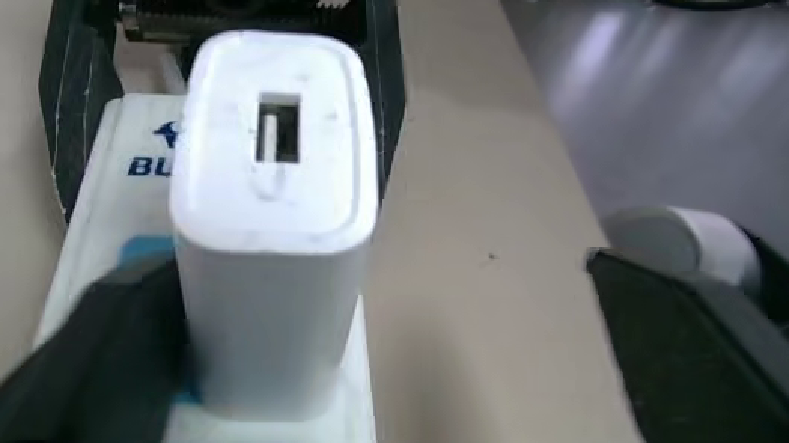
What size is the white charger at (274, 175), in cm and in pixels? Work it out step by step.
Actual span ≈ 6.1 cm
Edges: (274, 33), (274, 419)
Span in pixels = 419 − 33 = 386 px
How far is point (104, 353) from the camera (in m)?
0.068
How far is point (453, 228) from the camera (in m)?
0.179
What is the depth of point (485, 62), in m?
0.239
